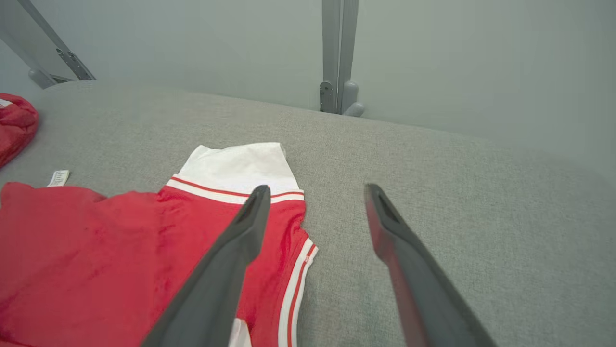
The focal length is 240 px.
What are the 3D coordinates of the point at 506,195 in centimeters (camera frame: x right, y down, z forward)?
(23.2, 2.8, 26.9)

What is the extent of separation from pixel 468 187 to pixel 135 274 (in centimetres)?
36.1

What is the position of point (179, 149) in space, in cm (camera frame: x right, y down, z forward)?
(-16.9, -3.0, 31.4)

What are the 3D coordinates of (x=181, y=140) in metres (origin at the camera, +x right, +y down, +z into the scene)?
(-0.172, -0.043, 0.323)

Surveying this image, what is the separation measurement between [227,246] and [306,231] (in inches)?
7.06

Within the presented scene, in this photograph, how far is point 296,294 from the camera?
0.697ft

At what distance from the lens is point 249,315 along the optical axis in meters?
0.205

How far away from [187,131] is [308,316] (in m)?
0.281

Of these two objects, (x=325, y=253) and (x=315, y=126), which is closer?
(x=325, y=253)

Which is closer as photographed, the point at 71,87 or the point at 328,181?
the point at 328,181

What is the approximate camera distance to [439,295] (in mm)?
61

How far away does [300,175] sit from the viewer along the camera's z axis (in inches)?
11.26

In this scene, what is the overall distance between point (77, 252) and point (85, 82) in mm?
349

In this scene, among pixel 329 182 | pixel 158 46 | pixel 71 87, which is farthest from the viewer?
pixel 158 46

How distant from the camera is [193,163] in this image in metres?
0.292

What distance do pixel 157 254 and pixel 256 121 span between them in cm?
20.4

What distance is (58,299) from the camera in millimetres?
200

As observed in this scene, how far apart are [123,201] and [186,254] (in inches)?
4.15

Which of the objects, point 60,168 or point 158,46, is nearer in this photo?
point 60,168

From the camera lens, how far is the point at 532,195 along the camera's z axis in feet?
0.883

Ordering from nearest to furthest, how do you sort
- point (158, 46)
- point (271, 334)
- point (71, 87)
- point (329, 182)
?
point (271, 334) → point (329, 182) → point (71, 87) → point (158, 46)

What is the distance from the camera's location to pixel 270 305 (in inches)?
8.14

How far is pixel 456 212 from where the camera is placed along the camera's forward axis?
0.258 meters
